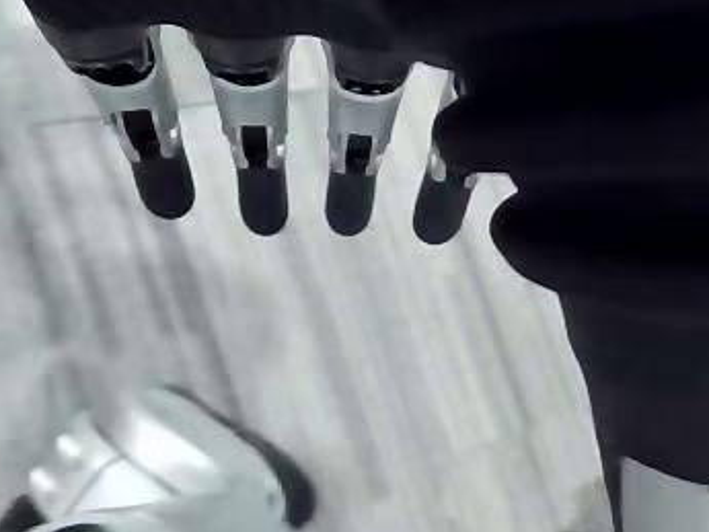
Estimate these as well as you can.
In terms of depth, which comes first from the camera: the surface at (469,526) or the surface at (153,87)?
surface at (153,87)
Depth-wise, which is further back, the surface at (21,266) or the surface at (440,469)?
surface at (440,469)
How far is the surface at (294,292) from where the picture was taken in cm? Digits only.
65.7
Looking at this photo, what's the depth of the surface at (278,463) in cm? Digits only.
60.0
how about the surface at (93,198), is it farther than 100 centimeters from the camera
No
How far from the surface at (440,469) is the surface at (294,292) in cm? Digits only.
26.1
